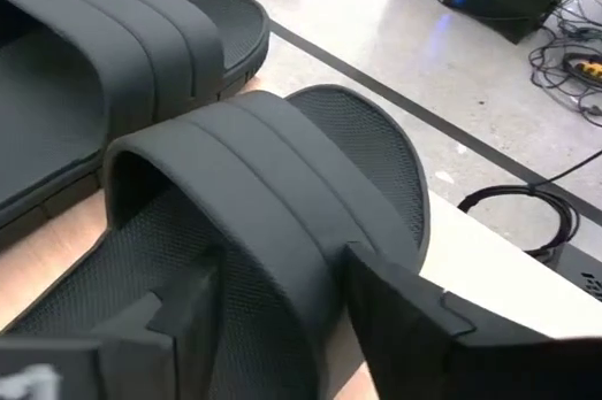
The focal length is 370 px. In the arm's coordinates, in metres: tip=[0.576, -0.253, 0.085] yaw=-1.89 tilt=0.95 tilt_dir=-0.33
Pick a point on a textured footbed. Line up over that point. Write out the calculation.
Textured footbed: pixel (264, 367)
Going straight down, the gripper lands at: (282, 258)
Offset right in the image ~ -0.004 m
Offset up in the image ~ -0.024 m
Image right, in the arm's axes = (cos(yaw), sin(yaw)) = (cos(-1.89), sin(-1.89)) = (-0.314, -0.949)
Image up, in the arm's axes = (-sin(yaw), cos(yaw)) = (0.949, -0.314)
Move = offset right * image right + offset up * image up = -0.004 * (-0.314, -0.949) + (-0.024) * (0.949, -0.314) = (-0.022, 0.011) m
New position = tip + move = (0.576, -0.253) + (-0.022, 0.011) = (0.554, -0.242) m
Distance to move = sqrt((-0.022)**2 + 0.011**2) = 0.025 m
Already lined up (within 0.02 m)? 0.025 >= 0.02, so no
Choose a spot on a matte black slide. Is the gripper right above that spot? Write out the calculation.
Matte black slide: pixel (251, 179)
Going straight down, the gripper lands at: (282, 258)
Offset right in the image ~ -0.010 m
Offset up in the image ~ 0.018 m
Image right, in the arm's axes = (cos(yaw), sin(yaw)) = (cos(-1.89), sin(-1.89)) = (-0.314, -0.949)
Image up, in the arm's axes = (-sin(yaw), cos(yaw)) = (0.949, -0.314)
Move = offset right * image right + offset up * image up = -0.010 * (-0.314, -0.949) + 0.018 * (0.949, -0.314) = (0.020, 0.004) m
New position = tip + move = (0.576, -0.253) + (0.020, 0.004) = (0.596, -0.249) m
Distance to move = sqrt(0.020**2 + 0.004**2) = 0.02040 m
Lined up (within 0.02 m)? 0.02040 >= 0.02, so no
